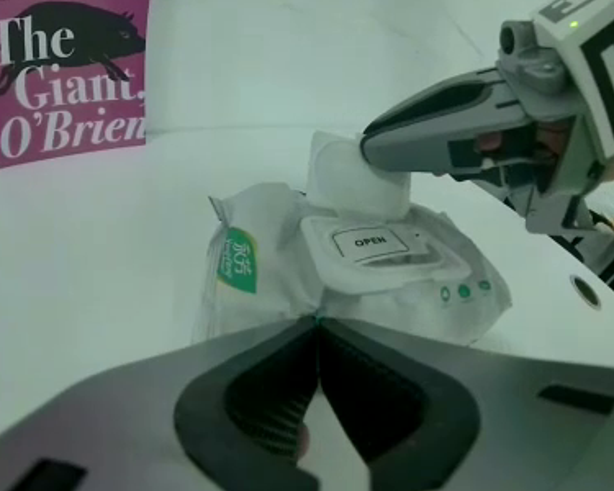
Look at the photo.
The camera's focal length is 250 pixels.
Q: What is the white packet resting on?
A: A white tabletop
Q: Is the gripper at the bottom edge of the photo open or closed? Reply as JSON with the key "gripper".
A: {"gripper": "closed"}
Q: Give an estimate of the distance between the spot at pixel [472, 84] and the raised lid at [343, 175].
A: 11.6cm.
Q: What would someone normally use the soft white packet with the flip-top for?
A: It normally holds wet wipes, which are pulled out for cleaning hands or surfaces.
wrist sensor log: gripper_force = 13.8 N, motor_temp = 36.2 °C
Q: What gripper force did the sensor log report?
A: The log reported a gripper force of 13.8 N.
